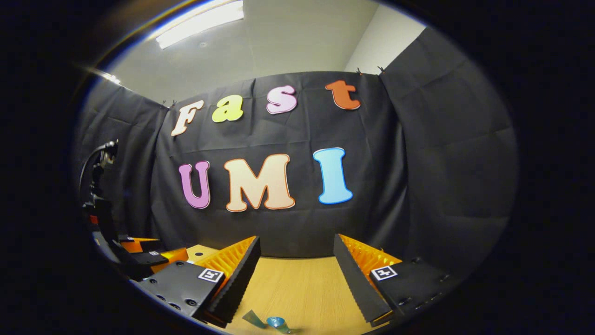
which of the spot at pixel x=228, y=77 and the spot at pixel x=243, y=171 does the camera see from farther away
=> The spot at pixel x=228, y=77
please estimate depth for the spot at pixel x=230, y=201
=> Roughly 74.7 centimeters
In this picture, how far from the camera is the spot at pixel x=382, y=222?
=> Roughly 74.6 centimeters
How far off is the spot at pixel x=248, y=221 from whoever took this picture?
=> Roughly 73.0 centimeters
How far does the spot at pixel x=293, y=259 lie from the point of view of this shot?
=> Roughly 69.2 centimeters
Where along the depth axis is the spot at pixel x=221, y=130, counting from the camera?
=> Roughly 85.4 centimeters
If I drew a straight line from the spot at pixel x=293, y=259 to the spot at pixel x=228, y=77, how long would it be?
=> Roughly 315.5 centimeters
